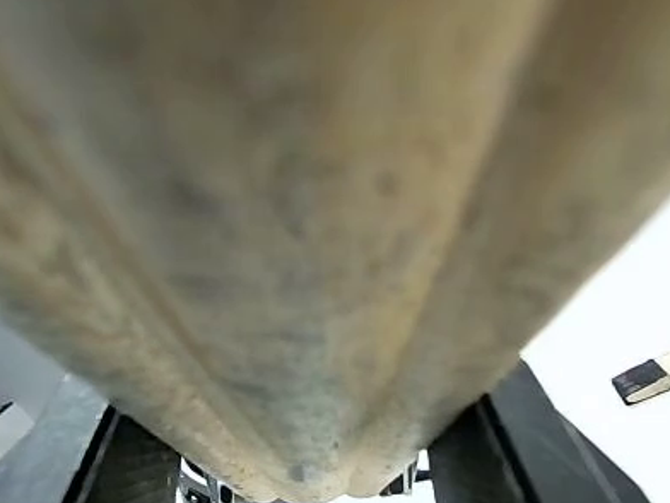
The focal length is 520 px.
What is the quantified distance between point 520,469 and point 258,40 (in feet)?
0.172

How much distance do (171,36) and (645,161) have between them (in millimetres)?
33

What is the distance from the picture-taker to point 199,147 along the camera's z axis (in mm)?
35

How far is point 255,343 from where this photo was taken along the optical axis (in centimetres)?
5.2

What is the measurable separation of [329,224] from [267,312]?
0.040ft

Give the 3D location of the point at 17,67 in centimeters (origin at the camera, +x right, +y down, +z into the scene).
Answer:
(-1.9, -1.1, 3.2)

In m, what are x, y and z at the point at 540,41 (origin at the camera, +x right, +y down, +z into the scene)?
(0.012, -0.013, 0.034)

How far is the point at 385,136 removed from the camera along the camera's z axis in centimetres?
3.6

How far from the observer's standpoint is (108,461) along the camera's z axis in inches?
2.32

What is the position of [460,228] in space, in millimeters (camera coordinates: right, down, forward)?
(10, -2, 43)

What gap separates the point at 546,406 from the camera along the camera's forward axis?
0.065m

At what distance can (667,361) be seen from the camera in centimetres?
38.4

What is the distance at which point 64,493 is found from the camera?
5.3 centimetres

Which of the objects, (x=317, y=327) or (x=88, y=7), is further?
(x=317, y=327)

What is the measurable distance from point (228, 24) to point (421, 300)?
0.030 meters

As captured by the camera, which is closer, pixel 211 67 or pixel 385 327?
pixel 211 67

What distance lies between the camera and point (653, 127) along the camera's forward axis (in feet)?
0.122

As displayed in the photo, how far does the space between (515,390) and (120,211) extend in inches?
2.10

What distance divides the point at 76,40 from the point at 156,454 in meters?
0.060

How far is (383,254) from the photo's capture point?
44 millimetres
